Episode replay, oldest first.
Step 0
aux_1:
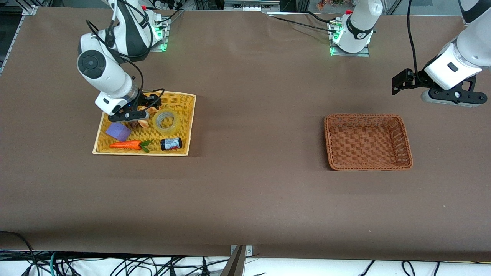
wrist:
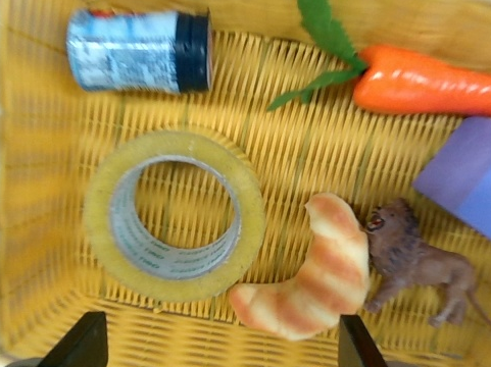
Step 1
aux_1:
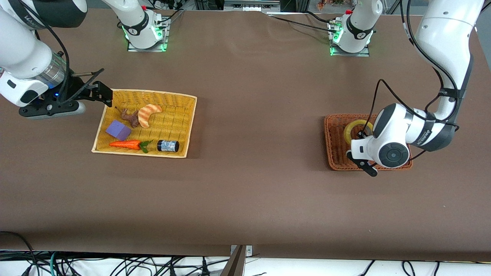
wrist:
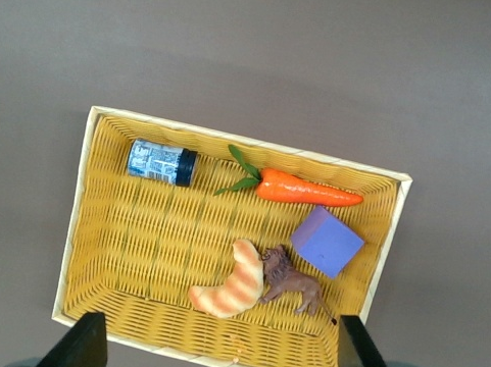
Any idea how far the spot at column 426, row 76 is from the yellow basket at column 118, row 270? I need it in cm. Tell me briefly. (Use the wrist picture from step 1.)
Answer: roughly 48.9 cm
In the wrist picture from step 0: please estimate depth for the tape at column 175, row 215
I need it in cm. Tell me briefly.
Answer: It's roughly 30.0 cm from the lens.
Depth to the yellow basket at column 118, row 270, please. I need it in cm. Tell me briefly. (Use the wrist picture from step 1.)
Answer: Roughly 55.0 cm.
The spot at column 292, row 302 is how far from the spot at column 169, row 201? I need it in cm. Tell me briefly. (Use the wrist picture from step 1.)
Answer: approx 21.8 cm
